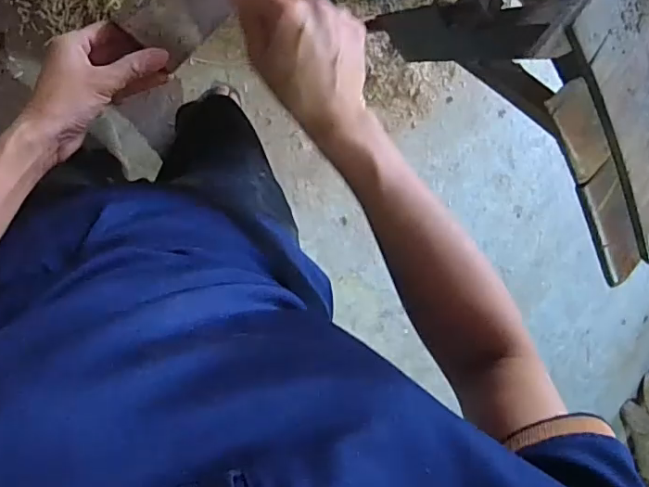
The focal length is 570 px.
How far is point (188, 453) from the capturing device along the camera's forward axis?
17.6cm

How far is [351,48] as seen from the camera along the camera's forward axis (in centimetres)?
40.4

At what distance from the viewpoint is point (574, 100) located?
1.898 feet

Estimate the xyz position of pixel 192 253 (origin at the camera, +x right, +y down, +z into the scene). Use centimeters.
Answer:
(-8.6, 0.7, 36.7)

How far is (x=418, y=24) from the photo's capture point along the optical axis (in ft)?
2.669

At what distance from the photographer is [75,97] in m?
0.361

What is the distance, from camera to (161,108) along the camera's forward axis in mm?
1165

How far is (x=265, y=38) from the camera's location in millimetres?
386

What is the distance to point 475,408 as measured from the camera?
0.370 metres

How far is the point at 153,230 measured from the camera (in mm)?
366
